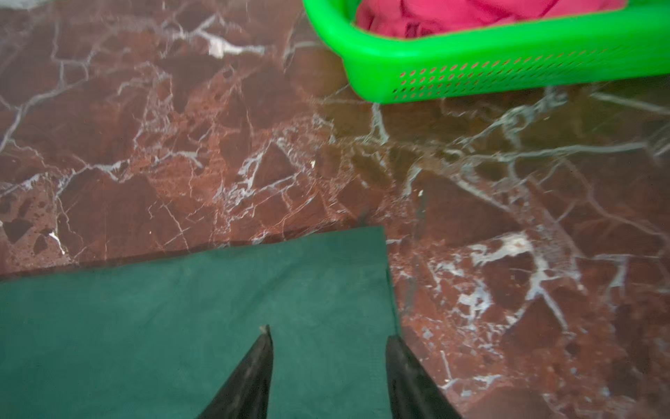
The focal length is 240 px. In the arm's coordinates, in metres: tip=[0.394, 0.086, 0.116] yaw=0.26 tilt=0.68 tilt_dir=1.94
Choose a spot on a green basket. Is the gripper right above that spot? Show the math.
Green basket: at (529, 45)
Spot straight below the gripper: (336, 302)
Gap right in the picture ≈ 0.112 m
Gap up in the picture ≈ 0.138 m
Picture right, in the arm's axes = (cos(yaw), sin(yaw)) = (cos(0.26), sin(0.26)) = (0.966, 0.257)
Picture up, in the arm's axes = (-sin(yaw), cos(yaw)) = (-0.257, 0.966)
Move = gap right × picture right + gap up × picture up = 0.112 × (0.966, 0.257) + 0.138 × (-0.257, 0.966) = (0.073, 0.162) m
New position = tip + move = (0.394, 0.086) + (0.073, 0.162) = (0.467, 0.248) m
Length of the move = √(0.073² + 0.162²) = 0.178 m
Lined up (within 0.02 m)? 0.178 ≥ 0.02, so no
